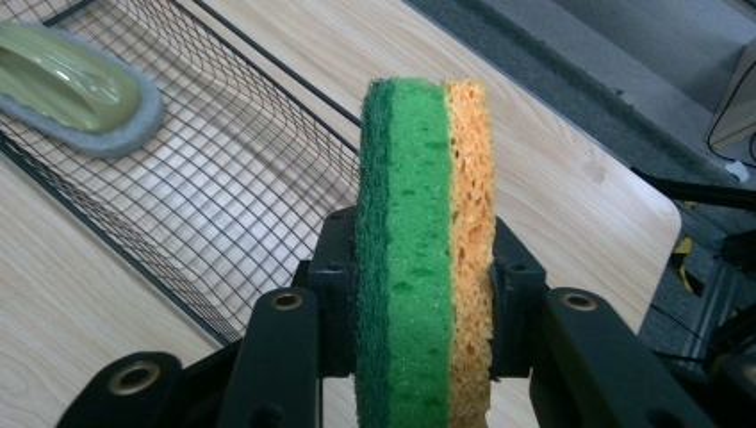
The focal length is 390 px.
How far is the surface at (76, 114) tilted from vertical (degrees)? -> 62
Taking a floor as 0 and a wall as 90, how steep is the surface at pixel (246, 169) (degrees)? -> 0
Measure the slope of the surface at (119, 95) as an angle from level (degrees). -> 32
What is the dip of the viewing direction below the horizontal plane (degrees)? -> 68
